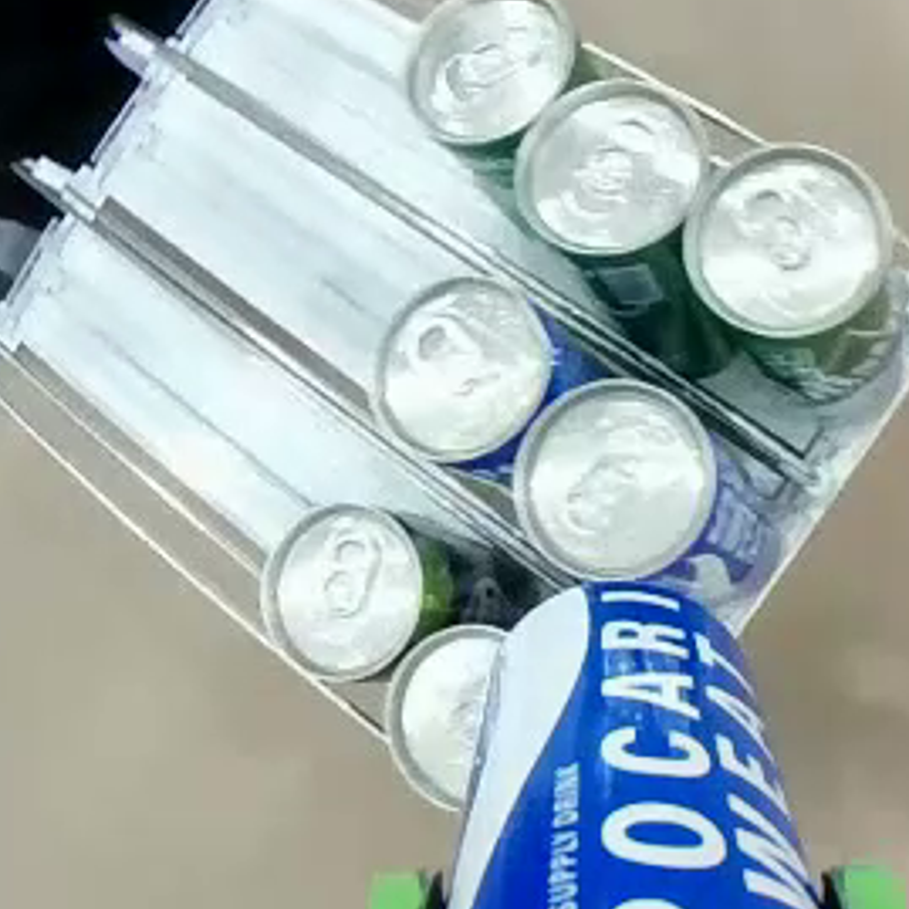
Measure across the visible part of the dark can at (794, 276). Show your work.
True size ≈ 5.2 cm
Endpoints: (729, 329), (887, 203)
Apparent size = √((887 − 729)² + (329 − 203)²) = 202 px
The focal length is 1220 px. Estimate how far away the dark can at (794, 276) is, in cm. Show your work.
Distance = focal length × true size ÷ apparent size = 1220 × 5.2 ÷ 202 = 31.4 cm
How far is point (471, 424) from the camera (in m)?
0.317
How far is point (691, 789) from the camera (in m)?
0.150
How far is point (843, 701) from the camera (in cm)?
42.9
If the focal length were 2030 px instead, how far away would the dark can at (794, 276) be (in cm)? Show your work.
Distance = focal length × true size ÷ apparent size = 2030 × 5.2 ÷ 202 = 52.3 cm
